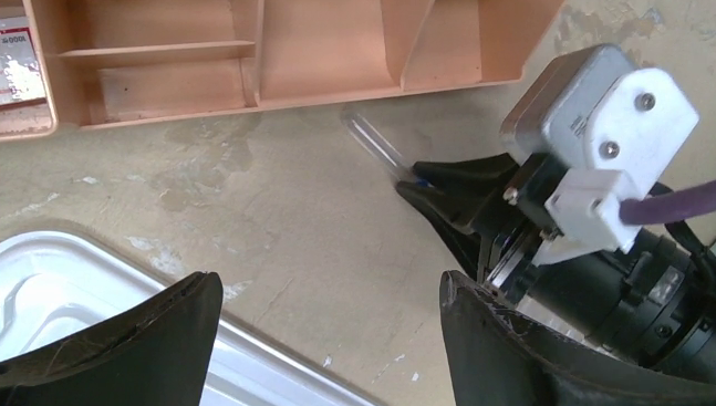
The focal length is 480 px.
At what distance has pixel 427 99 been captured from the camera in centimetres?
31.3

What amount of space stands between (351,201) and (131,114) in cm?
13.6

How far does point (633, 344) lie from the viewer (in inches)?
7.90

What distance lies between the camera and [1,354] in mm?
234

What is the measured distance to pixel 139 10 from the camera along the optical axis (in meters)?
0.231

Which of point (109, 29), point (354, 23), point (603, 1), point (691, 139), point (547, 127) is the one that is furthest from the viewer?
point (691, 139)

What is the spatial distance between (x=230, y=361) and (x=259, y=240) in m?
0.073

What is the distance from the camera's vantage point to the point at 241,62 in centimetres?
25.2

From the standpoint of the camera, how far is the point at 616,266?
200mm

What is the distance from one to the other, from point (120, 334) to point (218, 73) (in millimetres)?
189

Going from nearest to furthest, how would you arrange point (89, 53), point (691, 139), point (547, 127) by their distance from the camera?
point (547, 127) → point (89, 53) → point (691, 139)

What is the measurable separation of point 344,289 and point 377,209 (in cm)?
5.7

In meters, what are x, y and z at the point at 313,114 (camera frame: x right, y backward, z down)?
(-0.027, -0.286, -0.053)

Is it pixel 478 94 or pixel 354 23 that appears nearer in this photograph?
pixel 354 23

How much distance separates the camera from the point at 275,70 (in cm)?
24.6

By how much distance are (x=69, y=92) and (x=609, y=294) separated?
0.786ft

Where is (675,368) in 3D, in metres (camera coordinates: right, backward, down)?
(0.128, -0.191, 0.067)

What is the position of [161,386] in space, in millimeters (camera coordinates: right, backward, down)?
(-42, -100, 39)

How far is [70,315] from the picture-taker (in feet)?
0.793

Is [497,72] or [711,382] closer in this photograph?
[711,382]

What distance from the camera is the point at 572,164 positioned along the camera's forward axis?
14.3cm

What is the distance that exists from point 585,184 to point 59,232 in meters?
0.241

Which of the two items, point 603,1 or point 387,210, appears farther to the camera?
point 603,1
